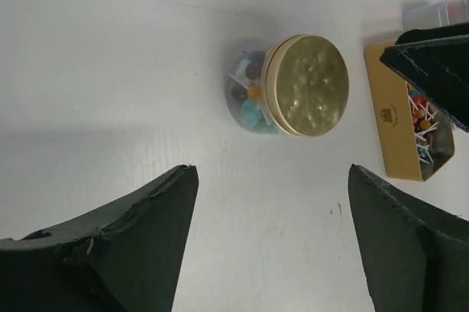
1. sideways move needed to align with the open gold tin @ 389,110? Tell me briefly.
From here, 15.0 cm right.
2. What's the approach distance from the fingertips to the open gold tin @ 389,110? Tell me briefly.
21.7 cm ahead.
